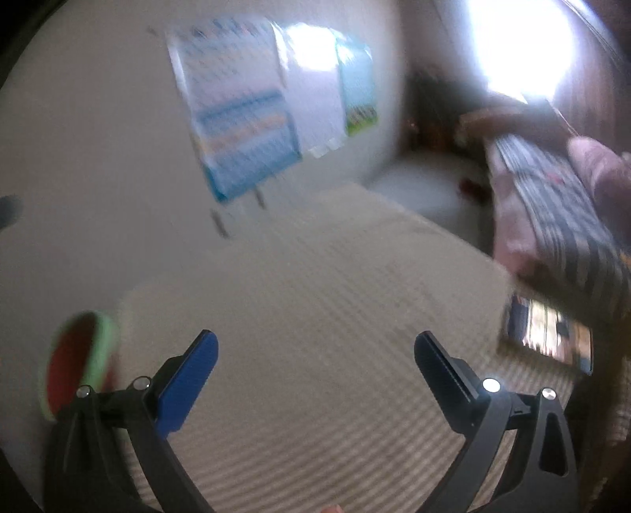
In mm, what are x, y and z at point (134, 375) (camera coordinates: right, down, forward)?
(-240, 143, 231)

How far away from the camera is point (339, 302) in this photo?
0.933ft

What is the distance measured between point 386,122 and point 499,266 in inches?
61.50

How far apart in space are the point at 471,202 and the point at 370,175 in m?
0.67

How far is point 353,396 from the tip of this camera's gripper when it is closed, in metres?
0.11

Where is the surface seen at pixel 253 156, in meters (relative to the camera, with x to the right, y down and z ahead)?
(-0.201, -0.358, 0.712)

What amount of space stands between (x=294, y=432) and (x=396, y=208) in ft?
1.27

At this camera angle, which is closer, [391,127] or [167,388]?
[167,388]

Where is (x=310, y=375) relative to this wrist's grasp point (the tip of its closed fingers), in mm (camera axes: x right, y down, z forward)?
(-6, 70, 94)

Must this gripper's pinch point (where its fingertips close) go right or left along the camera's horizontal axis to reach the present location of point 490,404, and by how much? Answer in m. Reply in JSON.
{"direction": "right", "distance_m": 0.054}

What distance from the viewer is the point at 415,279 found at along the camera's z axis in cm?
29.1

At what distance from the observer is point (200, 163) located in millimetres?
572

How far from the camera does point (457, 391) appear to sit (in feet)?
0.21

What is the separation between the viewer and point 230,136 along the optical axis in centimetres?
61.3

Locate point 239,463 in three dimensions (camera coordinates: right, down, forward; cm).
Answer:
(-7.0, 17.8, 15.9)

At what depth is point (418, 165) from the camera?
5.617ft

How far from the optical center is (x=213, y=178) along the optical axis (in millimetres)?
623

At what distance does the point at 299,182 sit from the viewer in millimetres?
938

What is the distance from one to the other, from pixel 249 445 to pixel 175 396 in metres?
0.16

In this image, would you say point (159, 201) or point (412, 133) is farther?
point (412, 133)

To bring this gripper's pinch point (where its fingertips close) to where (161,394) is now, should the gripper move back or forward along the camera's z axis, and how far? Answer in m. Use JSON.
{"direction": "back", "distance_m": 0.069}

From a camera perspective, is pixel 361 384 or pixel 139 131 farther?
pixel 139 131

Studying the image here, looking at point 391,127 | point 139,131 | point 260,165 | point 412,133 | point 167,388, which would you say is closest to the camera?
point 167,388

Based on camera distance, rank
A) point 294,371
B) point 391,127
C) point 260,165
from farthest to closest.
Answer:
point 391,127 > point 260,165 > point 294,371

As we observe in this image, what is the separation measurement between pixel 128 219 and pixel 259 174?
1.482ft

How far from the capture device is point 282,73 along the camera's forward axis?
65.2 centimetres

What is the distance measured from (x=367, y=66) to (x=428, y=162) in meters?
0.99
